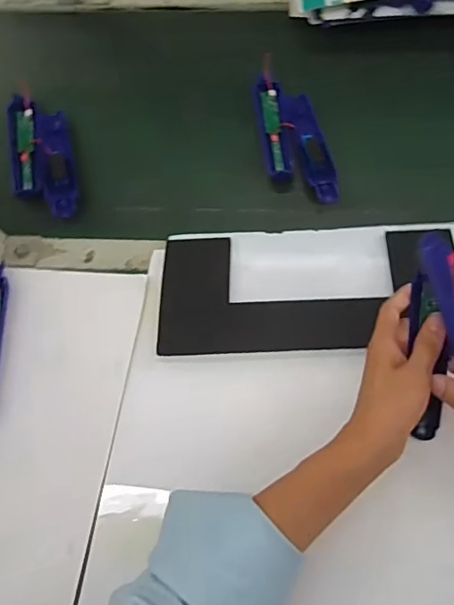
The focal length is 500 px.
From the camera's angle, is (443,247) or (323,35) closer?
(443,247)

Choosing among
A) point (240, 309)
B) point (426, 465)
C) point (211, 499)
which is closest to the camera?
point (211, 499)

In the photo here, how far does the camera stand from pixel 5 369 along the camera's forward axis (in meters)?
0.57

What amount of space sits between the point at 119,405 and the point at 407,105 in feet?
2.36

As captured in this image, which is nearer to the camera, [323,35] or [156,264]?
[156,264]

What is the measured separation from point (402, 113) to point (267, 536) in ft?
2.48

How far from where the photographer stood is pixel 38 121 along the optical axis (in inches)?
27.16

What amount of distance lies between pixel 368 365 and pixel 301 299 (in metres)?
0.13

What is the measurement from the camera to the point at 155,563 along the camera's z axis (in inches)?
16.74

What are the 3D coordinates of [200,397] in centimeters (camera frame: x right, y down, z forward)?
(-2.3, 9.0, 53.2)

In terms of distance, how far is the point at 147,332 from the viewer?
1.841ft

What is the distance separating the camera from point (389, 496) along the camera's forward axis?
51.0 cm

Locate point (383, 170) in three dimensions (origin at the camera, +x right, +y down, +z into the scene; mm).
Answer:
(315, -267, 943)

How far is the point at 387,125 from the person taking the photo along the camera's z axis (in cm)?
90.0

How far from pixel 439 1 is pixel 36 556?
2.603 ft

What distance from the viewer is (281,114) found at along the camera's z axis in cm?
63.4

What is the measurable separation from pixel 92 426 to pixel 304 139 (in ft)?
1.33

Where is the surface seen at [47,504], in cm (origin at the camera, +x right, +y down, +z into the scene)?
(-16.0, 17.8, 52.0)

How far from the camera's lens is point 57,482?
52.4 centimetres

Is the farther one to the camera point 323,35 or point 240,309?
point 323,35

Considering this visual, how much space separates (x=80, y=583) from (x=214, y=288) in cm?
28.6

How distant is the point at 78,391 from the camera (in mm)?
551

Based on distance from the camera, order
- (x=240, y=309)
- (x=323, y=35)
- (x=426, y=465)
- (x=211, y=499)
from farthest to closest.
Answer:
(x=323, y=35), (x=240, y=309), (x=426, y=465), (x=211, y=499)
